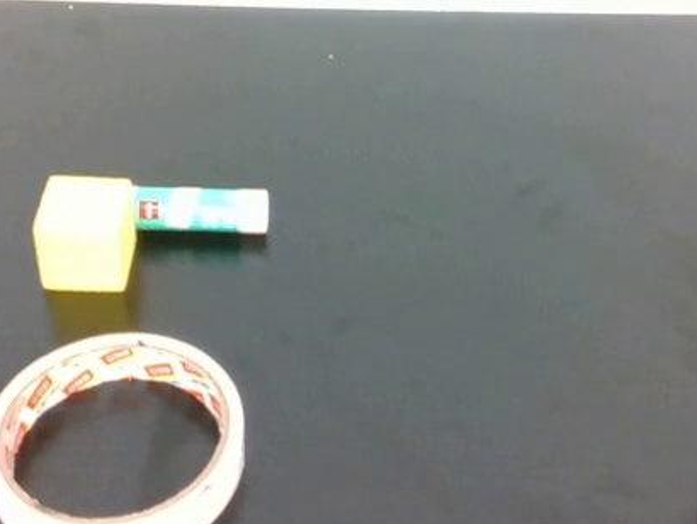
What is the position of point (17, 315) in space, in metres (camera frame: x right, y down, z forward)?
(-0.149, 0.024, 0.467)

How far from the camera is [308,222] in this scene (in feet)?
1.729

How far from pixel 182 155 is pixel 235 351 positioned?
14.7cm

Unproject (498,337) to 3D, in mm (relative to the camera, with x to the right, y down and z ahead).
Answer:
(70, 35, 476)

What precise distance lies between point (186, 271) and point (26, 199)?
0.098m

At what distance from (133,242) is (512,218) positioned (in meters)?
0.196

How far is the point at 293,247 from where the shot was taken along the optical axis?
51.2 centimetres

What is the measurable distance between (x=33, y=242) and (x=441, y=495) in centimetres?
23.4

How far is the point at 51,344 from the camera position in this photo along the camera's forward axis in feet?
1.494

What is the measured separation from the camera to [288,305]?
1.580 feet

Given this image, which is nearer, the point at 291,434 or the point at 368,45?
the point at 291,434

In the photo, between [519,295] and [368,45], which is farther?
[368,45]

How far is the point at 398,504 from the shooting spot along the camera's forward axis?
0.407 meters

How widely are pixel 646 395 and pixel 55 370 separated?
25.3 cm

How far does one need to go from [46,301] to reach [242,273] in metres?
0.090

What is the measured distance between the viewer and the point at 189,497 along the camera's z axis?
14.93 inches

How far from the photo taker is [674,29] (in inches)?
27.48

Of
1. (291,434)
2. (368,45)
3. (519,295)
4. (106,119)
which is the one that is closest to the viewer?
(291,434)

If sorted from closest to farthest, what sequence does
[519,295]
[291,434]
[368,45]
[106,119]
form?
[291,434]
[519,295]
[106,119]
[368,45]

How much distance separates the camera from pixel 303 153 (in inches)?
22.44

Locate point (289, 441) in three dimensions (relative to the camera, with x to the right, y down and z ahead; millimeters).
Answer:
(-24, 74, 424)

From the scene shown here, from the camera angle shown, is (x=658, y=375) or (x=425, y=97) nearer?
(x=658, y=375)

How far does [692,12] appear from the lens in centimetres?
73.3
